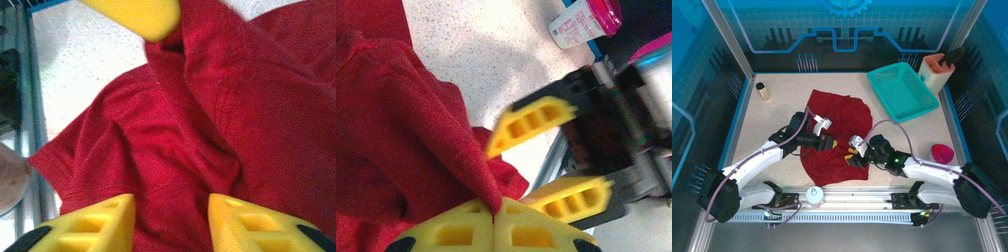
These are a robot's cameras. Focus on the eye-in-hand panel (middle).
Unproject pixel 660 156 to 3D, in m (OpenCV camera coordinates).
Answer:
(0.097, 0.019, 0.160)

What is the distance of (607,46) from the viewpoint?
0.669 m

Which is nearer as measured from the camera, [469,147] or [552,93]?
[469,147]

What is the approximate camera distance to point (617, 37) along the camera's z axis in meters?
0.646

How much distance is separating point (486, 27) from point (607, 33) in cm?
22.1

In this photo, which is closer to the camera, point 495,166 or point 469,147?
point 469,147

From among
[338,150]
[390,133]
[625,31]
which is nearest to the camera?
[390,133]

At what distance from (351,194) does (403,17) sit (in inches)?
7.96

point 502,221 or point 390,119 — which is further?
point 390,119

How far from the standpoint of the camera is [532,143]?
37.3 centimetres

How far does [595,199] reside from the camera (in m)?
0.152

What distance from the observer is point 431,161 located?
105 mm

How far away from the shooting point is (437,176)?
0.103 metres

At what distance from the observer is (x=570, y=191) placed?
15.2 cm

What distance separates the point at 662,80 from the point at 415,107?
103mm

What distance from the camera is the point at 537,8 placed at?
1.614ft

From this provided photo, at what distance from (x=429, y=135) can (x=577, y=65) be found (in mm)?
506

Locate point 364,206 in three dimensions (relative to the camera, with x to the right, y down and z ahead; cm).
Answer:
(-8.1, 4.7, 14.2)

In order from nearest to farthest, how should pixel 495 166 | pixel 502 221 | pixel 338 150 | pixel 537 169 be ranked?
pixel 502 221 → pixel 338 150 → pixel 495 166 → pixel 537 169

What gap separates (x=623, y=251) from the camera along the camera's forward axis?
0.476m

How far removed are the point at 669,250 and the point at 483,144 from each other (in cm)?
61.0

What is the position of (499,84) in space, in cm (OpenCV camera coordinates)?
(-0.6, -5.9, 35.7)

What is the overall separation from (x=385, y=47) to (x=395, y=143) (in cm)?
9.8
